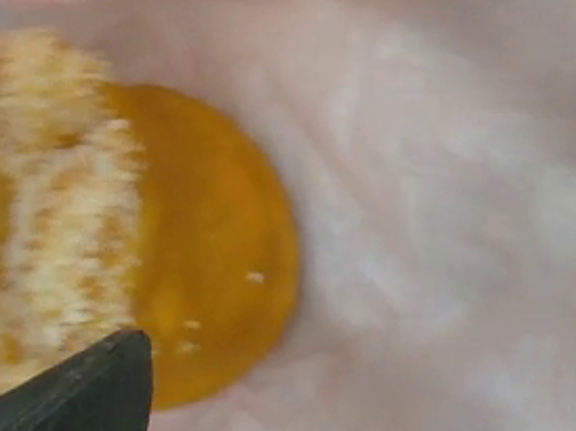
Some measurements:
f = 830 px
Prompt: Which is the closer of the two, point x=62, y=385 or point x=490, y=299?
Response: point x=62, y=385

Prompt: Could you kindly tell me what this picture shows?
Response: It shows a blurry close-up of a rounded, golden-brown baked-looking item on a pale, wrinkled surface, with a dark gripper tip nearby.

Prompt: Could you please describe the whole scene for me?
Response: A golden-brown, rounded item that looks like a bread or pastry lies on a pale, slightly pinkish, crinkled surface. Its left part shows a rough, crumbly, lighter texture, while the right part is smooth and glossy-looking with a few pale flecks. A dark gripper tip reaches in from the lower left corner.

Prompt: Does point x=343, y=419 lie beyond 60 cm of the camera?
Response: nope

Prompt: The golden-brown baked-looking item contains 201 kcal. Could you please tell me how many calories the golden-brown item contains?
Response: 201 kcal.

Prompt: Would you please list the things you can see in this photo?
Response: A golden-brown pastry-like item, a pale crinkled surface and a dark gripper tip.

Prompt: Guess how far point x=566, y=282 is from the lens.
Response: roughly 24.1 cm

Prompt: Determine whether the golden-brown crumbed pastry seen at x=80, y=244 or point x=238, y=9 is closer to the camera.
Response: the golden-brown crumbed pastry seen at x=80, y=244

